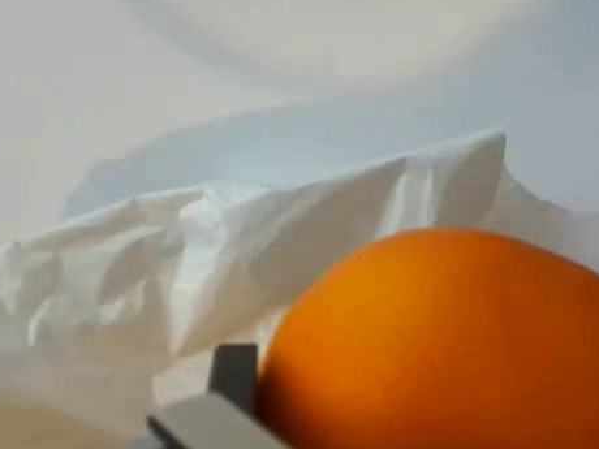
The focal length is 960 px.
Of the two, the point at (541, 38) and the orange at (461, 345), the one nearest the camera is the orange at (461, 345).
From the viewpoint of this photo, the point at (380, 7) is thirty centimetres away.
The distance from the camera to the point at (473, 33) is twenty-nine centimetres.
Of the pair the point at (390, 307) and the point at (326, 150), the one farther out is the point at (326, 150).
